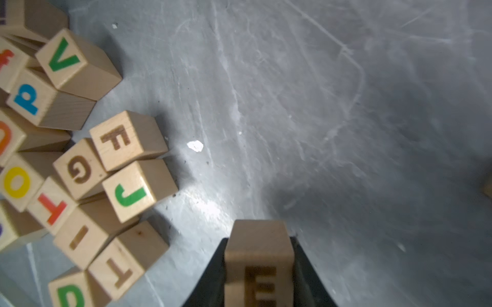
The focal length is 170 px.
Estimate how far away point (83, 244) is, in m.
0.12
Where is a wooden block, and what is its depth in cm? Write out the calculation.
Pixel: (258, 255)
Opposite edges: (225, 263), (293, 264)
Span in the image = sqrt((293 - 225)^2 + (264 - 263)^2) = 68 px
Physical span: about 2.8 cm
Depth = focal length * physical span / span in the image = 170 * 2.8 / 68 = 7.0 cm
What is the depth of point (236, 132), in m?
0.14
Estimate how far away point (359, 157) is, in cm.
13.4
